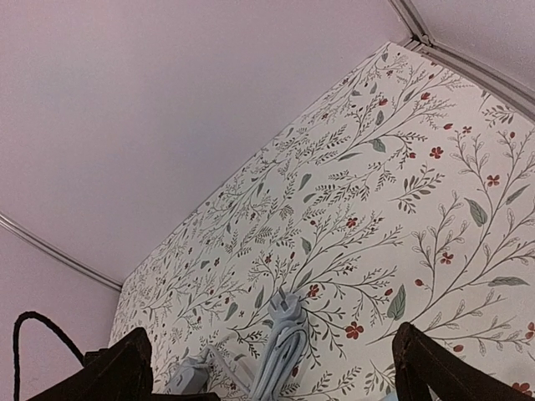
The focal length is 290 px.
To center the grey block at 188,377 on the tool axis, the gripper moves 0.113 metres to the left and 0.281 metres down.
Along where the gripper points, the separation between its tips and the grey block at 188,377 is 0.139 metres.
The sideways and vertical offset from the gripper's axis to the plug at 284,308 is 0.018 metres to the right and 0.150 metres down.
